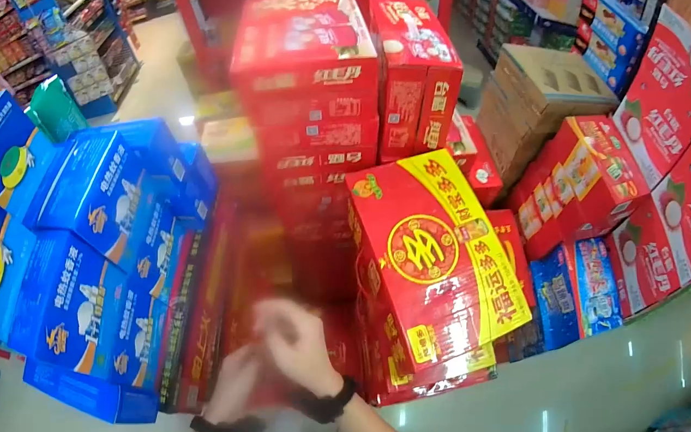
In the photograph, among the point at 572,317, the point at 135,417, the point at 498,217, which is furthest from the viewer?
the point at 498,217

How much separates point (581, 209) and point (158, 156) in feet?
3.239

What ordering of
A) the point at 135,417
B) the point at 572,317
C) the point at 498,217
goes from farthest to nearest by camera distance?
the point at 498,217 → the point at 572,317 → the point at 135,417

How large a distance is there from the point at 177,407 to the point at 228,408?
0.080 meters

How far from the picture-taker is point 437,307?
0.478 m

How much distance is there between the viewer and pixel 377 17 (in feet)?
1.763

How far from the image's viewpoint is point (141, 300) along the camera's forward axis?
0.362 m

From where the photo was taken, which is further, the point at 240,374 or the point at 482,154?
the point at 482,154

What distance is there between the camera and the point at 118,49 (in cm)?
217.7

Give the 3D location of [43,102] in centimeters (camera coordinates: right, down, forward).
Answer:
(-40.6, -16.3, 30.2)

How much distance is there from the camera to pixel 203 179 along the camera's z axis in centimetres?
49.8

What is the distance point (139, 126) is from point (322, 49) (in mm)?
264

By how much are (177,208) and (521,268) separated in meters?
0.961

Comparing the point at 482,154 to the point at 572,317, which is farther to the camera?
the point at 482,154

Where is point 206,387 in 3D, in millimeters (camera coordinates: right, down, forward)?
(-220, 292, 473)

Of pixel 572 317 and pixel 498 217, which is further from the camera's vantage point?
pixel 498 217

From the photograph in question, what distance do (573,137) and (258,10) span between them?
78.8 cm

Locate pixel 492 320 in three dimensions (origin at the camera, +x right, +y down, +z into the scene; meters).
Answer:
(0.221, 0.148, 0.442)

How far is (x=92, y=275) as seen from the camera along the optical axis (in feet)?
0.883

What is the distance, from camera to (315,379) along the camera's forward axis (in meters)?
0.363

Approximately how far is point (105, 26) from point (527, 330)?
11.042ft

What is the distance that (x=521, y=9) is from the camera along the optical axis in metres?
1.870

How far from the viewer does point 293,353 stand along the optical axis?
0.365 m
